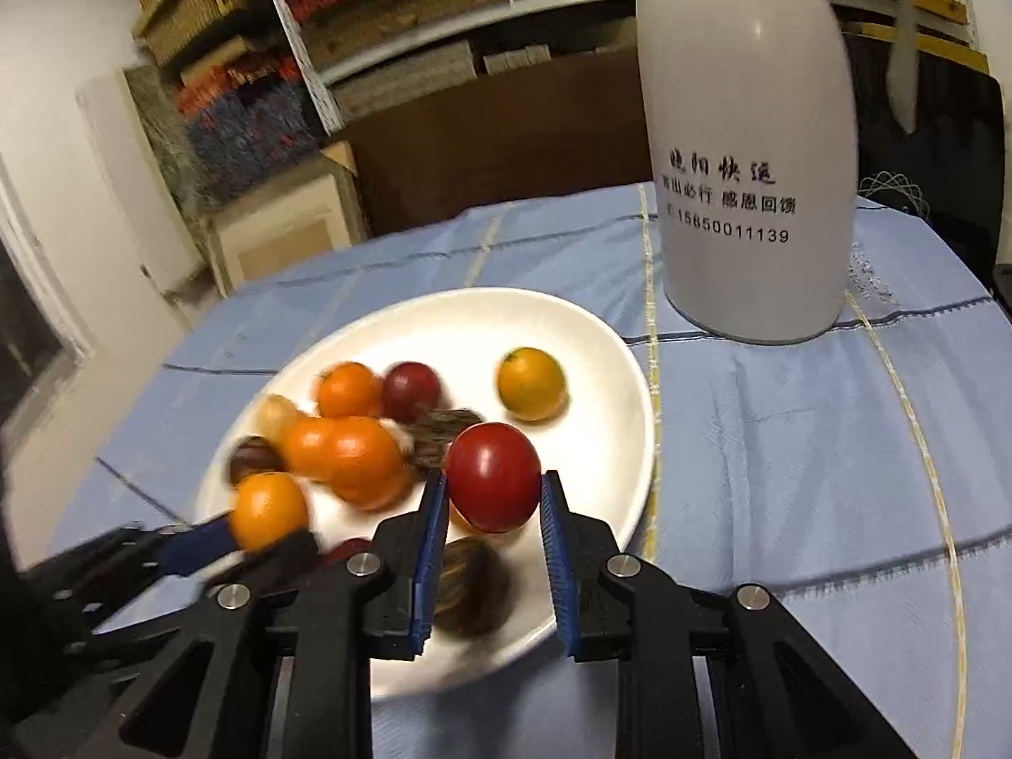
Which side of the red fruit at pixel 493,473 would I tap, right or left as seen in the image, to move it closer to the white thermos jug?
[1] right
[2] left
=> 2
If the cloth at pixel 795,483 gets towed away from the middle of the image, which side goes first, right or left?
[1] right
[2] left
=> 1
Would a gripper moving from the white thermos jug to the red fruit at pixel 493,473 need to go leftward in the frame?
[1] no
[2] yes
=> 2
If a spotlight crossed the photo starting at the right edge, would it light the cloth at pixel 795,483 before or after lighting the centre?
[1] after
[2] before
=> 2
